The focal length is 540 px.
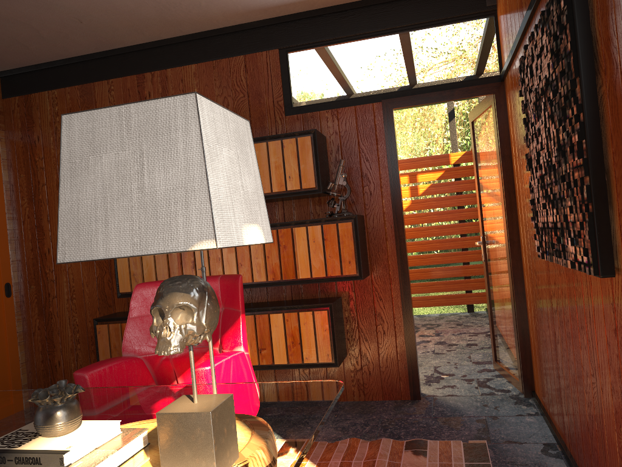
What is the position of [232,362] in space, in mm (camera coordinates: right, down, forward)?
(-315, 519, 2175)

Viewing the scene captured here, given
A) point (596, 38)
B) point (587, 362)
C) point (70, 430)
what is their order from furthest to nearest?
point (587, 362) → point (596, 38) → point (70, 430)

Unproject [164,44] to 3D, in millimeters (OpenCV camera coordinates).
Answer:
(-1030, -1328, 3780)

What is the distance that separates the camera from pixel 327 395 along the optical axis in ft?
5.13

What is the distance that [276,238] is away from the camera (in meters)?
3.30

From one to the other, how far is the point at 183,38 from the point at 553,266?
2820 millimetres

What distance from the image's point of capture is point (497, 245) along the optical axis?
3.61 metres

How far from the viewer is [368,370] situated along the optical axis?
351 cm

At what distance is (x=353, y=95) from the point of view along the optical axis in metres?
3.52

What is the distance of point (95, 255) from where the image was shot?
3.15 ft

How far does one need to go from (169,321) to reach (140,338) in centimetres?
159

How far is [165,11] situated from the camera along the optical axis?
3351 mm

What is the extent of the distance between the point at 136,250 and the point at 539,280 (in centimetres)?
234

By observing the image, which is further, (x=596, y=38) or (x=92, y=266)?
(x=92, y=266)

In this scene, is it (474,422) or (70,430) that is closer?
(70,430)

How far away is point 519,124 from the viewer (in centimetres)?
287

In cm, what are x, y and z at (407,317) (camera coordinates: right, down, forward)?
(62, 53, 343)

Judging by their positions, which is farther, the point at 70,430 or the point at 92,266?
the point at 92,266

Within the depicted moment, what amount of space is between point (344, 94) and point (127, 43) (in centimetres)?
159

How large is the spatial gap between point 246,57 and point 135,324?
2021 millimetres

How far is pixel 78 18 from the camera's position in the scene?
10.9 feet

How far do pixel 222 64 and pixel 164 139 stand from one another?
2.96 metres

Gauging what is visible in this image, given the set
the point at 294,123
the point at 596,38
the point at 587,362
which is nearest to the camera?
the point at 596,38
